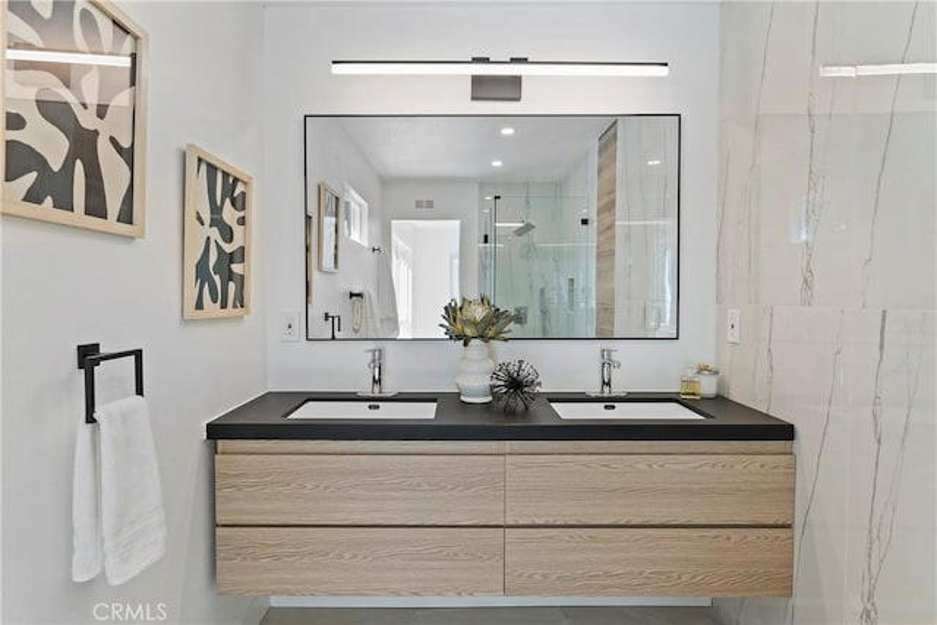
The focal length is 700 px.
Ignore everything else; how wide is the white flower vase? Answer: It's about 0.10 m across.
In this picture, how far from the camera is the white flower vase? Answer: Somewhere near 2.15 m.
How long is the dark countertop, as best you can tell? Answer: Roughly 1.53 m at its longest.
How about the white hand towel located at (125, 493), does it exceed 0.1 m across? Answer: yes
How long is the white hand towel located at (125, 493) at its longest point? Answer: close to 0.36 m
